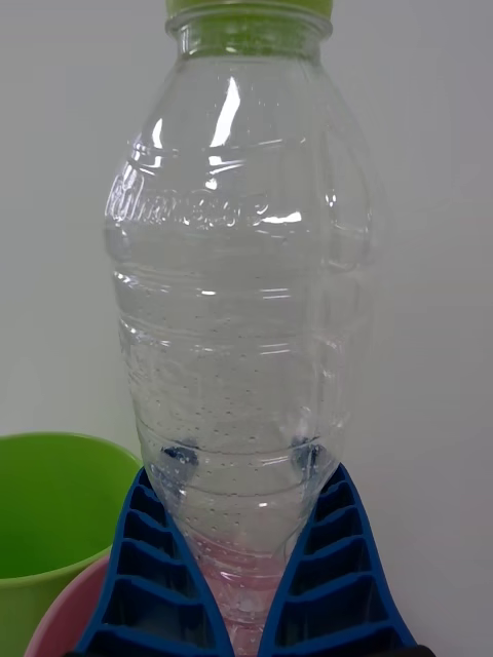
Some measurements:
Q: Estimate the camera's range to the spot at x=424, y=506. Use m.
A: About 0.307 m
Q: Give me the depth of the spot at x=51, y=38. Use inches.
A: About 17.3 in
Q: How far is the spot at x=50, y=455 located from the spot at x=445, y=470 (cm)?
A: About 33.8 cm
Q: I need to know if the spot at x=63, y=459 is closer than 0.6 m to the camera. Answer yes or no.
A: Yes
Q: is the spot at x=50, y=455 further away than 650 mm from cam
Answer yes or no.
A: No
